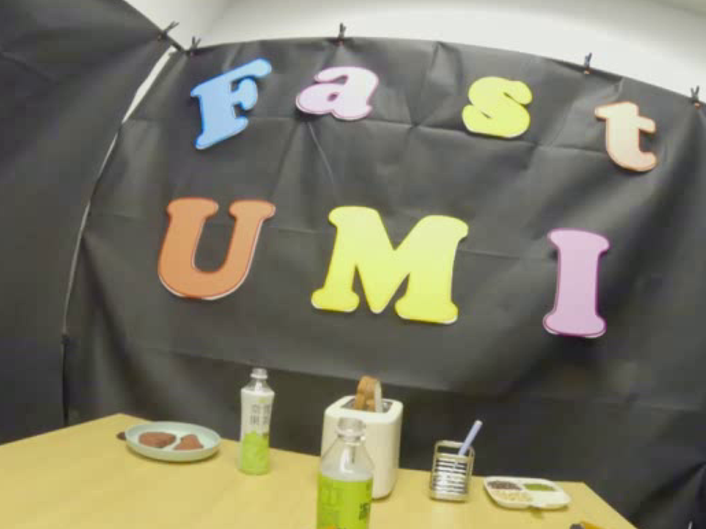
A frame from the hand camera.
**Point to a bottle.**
346,494

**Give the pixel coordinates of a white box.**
376,440

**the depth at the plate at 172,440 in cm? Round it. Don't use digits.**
seventy-nine centimetres

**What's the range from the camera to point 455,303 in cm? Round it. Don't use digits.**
ninety-nine centimetres

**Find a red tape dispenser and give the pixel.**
red tape dispenser not visible

